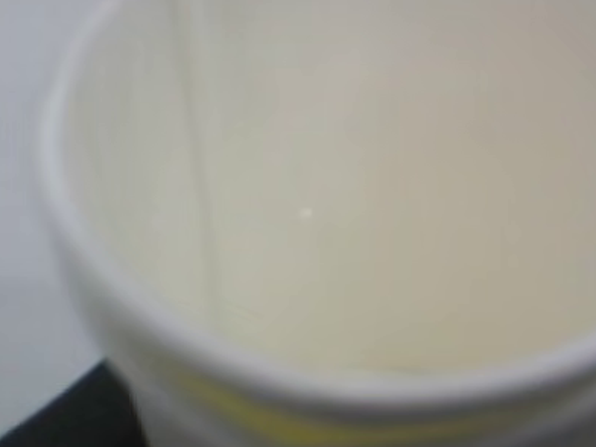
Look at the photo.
What distance is pixel (44,376) from the camera at? (in meters) No need to be exact. Tell me briefly.
Around 0.27 m.
What distance is pixel (14,189) from the camera at? (in meters) No need to be exact. Tell me briefly.
Around 0.36 m.
What distance is pixel (11,388) from the camera at? (in meters) No need to be exact. Tell me briefly.
Around 0.26 m.
What distance is pixel (11,2) from the camera at? (in meters) No need to be exact. Tell me briefly.
Around 0.57 m.
How much distance lies between pixel (14,189) and pixel (11,2), point to point? (in meters) No need to be exact. Tell me briefly.
Just about 0.27 m.
Using depth, how far is pixel (44,376) from pixel (11,388)? (in meters) No need to be exact. Tell me briefly.
Roughly 0.01 m in a straight line.
